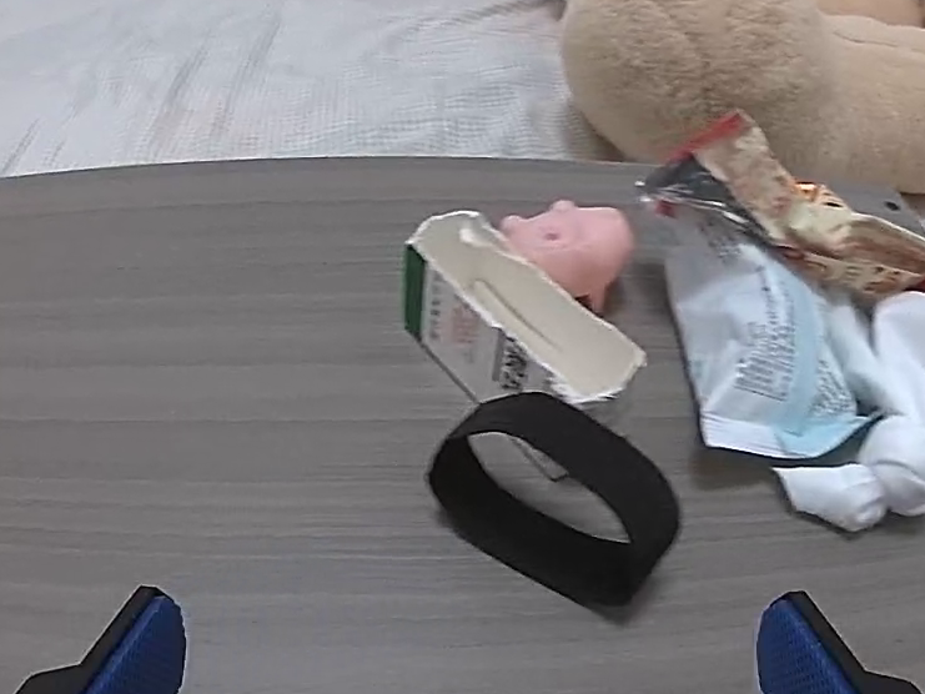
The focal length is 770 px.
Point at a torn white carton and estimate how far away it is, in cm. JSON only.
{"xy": [522, 327], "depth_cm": 20.9}
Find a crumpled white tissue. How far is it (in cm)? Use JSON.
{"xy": [884, 452], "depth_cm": 20.3}
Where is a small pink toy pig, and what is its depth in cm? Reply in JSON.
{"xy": [573, 246], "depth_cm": 25.1}
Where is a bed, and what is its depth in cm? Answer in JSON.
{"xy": [160, 26], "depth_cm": 65.9}
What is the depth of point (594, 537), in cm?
20.6
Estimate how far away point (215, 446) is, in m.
0.22
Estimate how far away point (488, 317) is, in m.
0.21
